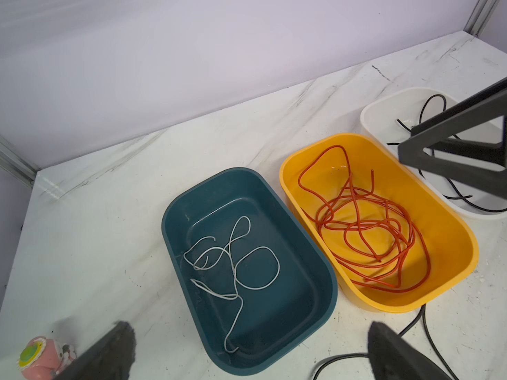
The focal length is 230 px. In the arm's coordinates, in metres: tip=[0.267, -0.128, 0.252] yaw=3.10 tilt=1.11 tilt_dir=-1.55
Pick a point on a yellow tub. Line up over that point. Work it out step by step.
Yellow tub: pixel (451, 244)
Spot straight below the gripper: (278, 372)
Offset right in the image ≈ 0.229 m
Offset up in the image ≈ 0.119 m
Image right, in the arm's axes = (cos(yaw), sin(yaw)) = (cos(3.10), sin(3.10)) = (-0.999, 0.042)
Image up, in the arm's axes = (-sin(yaw), cos(yaw)) = (-0.042, -0.999)
Move = offset right × image right + offset up × image up = 0.229 × (-0.999, 0.042) + 0.119 × (-0.042, -0.999) = (-0.234, -0.109) m
New position = tip + move = (0.267, -0.128) + (-0.234, -0.109) = (0.033, -0.237) m
Length of the move = √((-0.234)² + (-0.109)²) = 0.258 m
Lined up before moving (within 0.02 m)? 0.258 ≥ 0.02, so no
